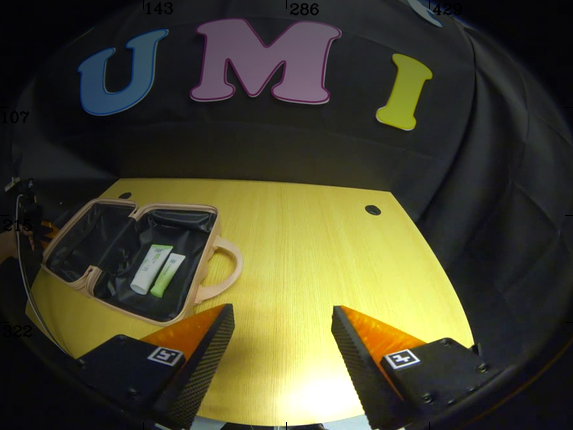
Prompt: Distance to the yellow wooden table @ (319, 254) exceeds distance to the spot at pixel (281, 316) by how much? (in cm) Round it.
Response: 14 centimetres

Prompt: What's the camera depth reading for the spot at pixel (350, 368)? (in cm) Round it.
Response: 8 centimetres

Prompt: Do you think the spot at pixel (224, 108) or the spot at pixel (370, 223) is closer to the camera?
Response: The spot at pixel (224, 108)

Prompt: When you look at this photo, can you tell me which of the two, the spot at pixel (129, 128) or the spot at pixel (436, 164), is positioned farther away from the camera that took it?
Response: The spot at pixel (436, 164)

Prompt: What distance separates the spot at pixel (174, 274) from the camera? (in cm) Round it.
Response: 37 centimetres

